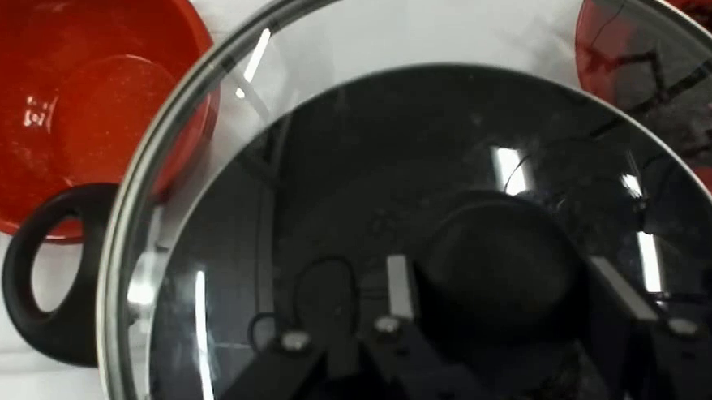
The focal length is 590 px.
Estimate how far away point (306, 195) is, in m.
0.22
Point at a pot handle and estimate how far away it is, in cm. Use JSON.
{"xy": [57, 331], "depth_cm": 26.1}
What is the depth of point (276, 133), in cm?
22.4
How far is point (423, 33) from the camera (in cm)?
23.5
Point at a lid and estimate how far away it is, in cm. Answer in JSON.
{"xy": [482, 108], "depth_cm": 22.5}
